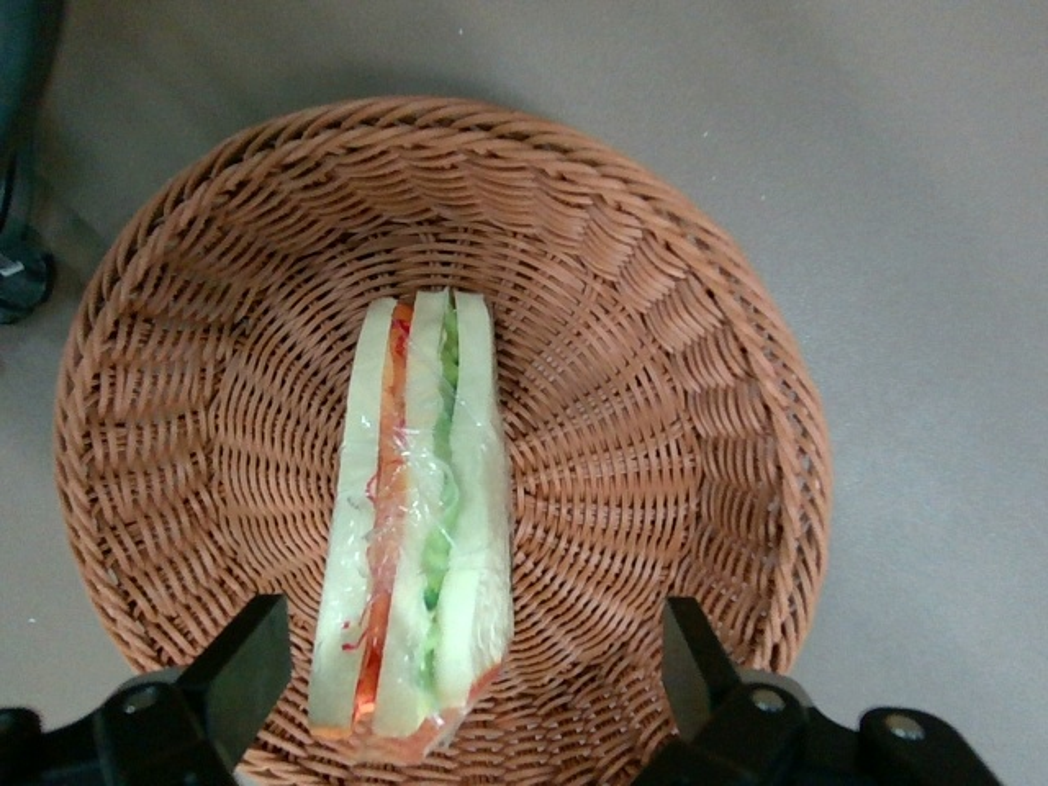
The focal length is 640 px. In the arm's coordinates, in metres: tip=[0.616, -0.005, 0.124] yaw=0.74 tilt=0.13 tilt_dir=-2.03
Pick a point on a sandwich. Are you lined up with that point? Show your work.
Sandwich: at (418, 524)
Where the gripper would land: (499, 553)
Error right in the picture: about -0.022 m
Error up in the picture: about 0.011 m
Picture right, in the arm's axes = (cos(yaw), sin(yaw)) = (cos(0.74), sin(0.74)) = (0.738, 0.674)
Picture up, in the arm's axes = (-sin(yaw), cos(yaw)) = (-0.674, 0.738)
Move = error right * picture right + error up * picture up = -0.022 * (0.738, 0.674) + 0.011 * (-0.674, 0.738) = (-0.024, -0.007) m
Target = tip + move = (0.616, -0.005) + (-0.024, -0.007) = (0.592, -0.012) m
Distance to move = sqrt((-0.024)^2 + (-0.007)^2) = 0.025 m
Lined up (within 0.02 m)? 0.025 >= 0.02, so no
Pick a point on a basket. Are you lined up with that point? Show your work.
Basket: at (688, 410)
Where the gripper would land: (499, 553)
Error right in the picture: about 0.065 m
Error up in the picture: about 0.027 m
Picture right, in the arm's axes = (cos(yaw), sin(yaw)) = (cos(0.74), sin(0.74)) = (0.738, 0.674)
Picture up, in the arm's axes = (-sin(yaw), cos(yaw)) = (-0.674, 0.738)
Move = error right * picture right + error up * picture up = 0.065 * (0.738, 0.674) + 0.027 * (-0.674, 0.738) = (0.030, 0.064) m
Target = tip + move = (0.616, -0.005) + (0.030, 0.064) = (0.646, 0.059) m
Distance to move = sqrt(0.030^2 + 0.064^2) = 0.071 m
Lined up (within 0.02 m)? 0.071 >= 0.02, so no
